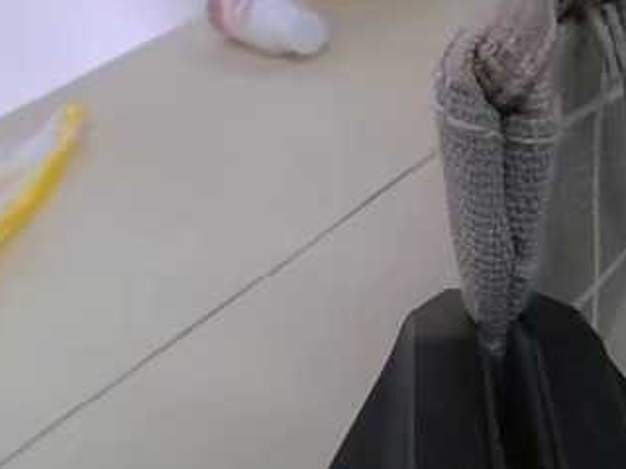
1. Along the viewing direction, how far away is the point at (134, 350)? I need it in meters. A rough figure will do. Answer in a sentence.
From where the picture was taken, the point at (134, 350) is about 0.29 meters away.
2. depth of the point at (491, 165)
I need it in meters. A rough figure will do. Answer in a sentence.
From the viewpoint of this photo, the point at (491, 165) is 0.07 meters away.
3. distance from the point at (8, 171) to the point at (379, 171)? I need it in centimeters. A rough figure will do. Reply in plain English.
Straight-line distance, the point at (8, 171) to the point at (379, 171): 24 centimeters.
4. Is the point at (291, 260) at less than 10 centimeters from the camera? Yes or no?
No
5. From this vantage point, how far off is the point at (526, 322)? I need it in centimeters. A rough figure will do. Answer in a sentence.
The z-distance from the camera to the point at (526, 322) is 8 centimeters.
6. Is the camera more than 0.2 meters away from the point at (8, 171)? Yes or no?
Yes
